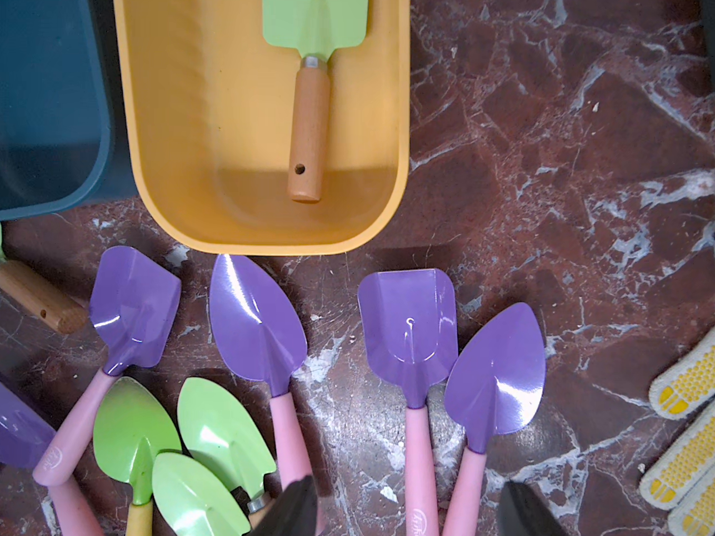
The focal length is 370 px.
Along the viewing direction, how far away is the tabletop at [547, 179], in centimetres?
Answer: Approx. 25.2 centimetres.
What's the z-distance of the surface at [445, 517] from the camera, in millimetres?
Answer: Approx. 293 millimetres.
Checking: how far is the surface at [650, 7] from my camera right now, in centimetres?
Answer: Approx. 22.6 centimetres.
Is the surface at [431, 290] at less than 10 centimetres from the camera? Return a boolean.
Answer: False
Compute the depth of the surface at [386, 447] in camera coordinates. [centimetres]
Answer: Approx. 30.1 centimetres.
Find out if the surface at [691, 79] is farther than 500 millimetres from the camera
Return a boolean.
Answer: False
